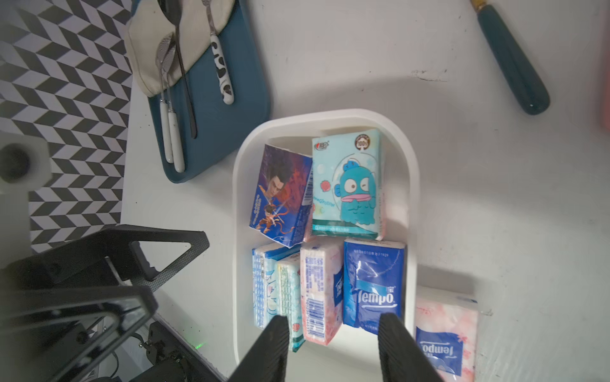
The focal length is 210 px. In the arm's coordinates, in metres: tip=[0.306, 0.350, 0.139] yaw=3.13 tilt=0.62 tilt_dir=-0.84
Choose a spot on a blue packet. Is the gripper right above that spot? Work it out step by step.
Blue packet: at (373, 268)
Spot straight below the gripper: (363, 268)
Gap right in the picture: about 0.008 m
Gap up in the picture: about 0.001 m
Picture right, in the arm's axes = (cos(yaw), sin(yaw)) = (cos(3.13), sin(3.13)) = (-1.000, 0.012)
Picture up, in the arm's axes = (-sin(yaw), cos(yaw)) = (-0.012, -1.000)
Move = gap right * picture right + gap up * picture up = 0.008 * (-1.000, 0.012) + 0.001 * (-0.012, -1.000) = (-0.008, -0.001) m
New position = tip + move = (0.306, 0.350) + (-0.008, -0.001) = (0.298, 0.349) m
Distance to move = sqrt((-0.008)^2 + (-0.001)^2) = 0.008 m
Lined up (within 0.02 m)? 0.008 < 0.02, so yes
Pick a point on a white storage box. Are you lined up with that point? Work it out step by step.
White storage box: at (348, 361)
Spot straight below the gripper: (363, 268)
Gap right in the picture: about -0.026 m
Gap up in the picture: about -0.107 m
Picture right, in the arm's axes = (cos(yaw), sin(yaw)) = (cos(3.13), sin(3.13)) = (-1.000, 0.012)
Picture up, in the arm's axes = (-sin(yaw), cos(yaw)) = (-0.012, -1.000)
Move = gap right * picture right + gap up * picture up = -0.026 * (-1.000, 0.012) + (-0.107) * (-0.012, -1.000) = (0.027, 0.107) m
New position = tip + move = (0.306, 0.350) + (0.027, 0.107) = (0.333, 0.457) m
Distance to move = sqrt(0.027^2 + 0.107^2) = 0.110 m
Lined up (within 0.02 m)? 0.110 >= 0.02, so no
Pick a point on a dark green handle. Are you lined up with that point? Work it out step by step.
Dark green handle: at (526, 84)
Spot straight below the gripper: (363, 268)
Gap right in the picture: about 0.100 m
Gap up in the picture: about 0.122 m
Picture right, in the arm's axes = (cos(yaw), sin(yaw)) = (cos(3.13), sin(3.13)) = (-1.000, 0.012)
Picture up, in the arm's axes = (-sin(yaw), cos(yaw)) = (-0.012, -1.000)
Move = gap right * picture right + gap up * picture up = 0.100 * (-1.000, 0.012) + 0.122 * (-0.012, -1.000) = (-0.101, -0.121) m
New position = tip + move = (0.306, 0.350) + (-0.101, -0.121) = (0.205, 0.229) m
Distance to move = sqrt((-0.101)^2 + (-0.121)^2) = 0.158 m
Lined up (within 0.02 m)? 0.158 >= 0.02, so no
